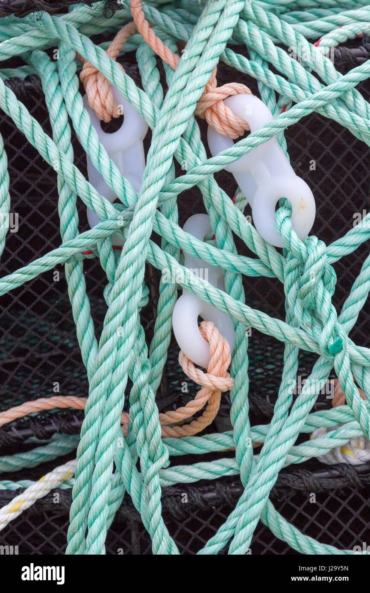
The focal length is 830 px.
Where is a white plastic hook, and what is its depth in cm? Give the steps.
Pixel: (118, 152)
Edge pixels: (113, 242), (123, 97)
Apparent size = √((123 - 113)² + (242 - 97)²) = 145 px
True size ≈ 9.0 cm
Distance from the camera = focal length × true size / apparent size = 830 × 9.0 / 145 = 51.5 cm
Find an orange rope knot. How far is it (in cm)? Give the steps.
Pixel: (100, 80)
Edge pixels: (97, 117), (128, 23)
Apparent size = √((128 - 97)² + (117 - 23)²) = 99 px
True size ≈ 6.0 cm
Distance from the camera = focal length × true size / apparent size = 830 × 6.0 / 99 = 50.3 cm
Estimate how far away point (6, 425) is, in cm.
53.6
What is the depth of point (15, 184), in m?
0.552
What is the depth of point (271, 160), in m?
0.496
